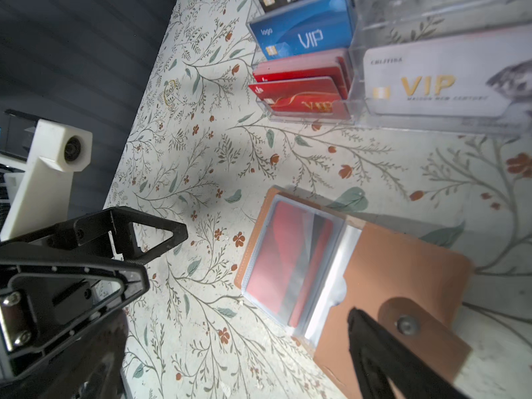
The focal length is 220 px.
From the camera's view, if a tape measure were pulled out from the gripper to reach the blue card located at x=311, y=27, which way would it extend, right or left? right
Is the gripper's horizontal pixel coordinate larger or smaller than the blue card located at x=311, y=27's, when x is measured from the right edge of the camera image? larger
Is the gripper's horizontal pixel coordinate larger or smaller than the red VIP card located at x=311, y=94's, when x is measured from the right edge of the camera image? larger
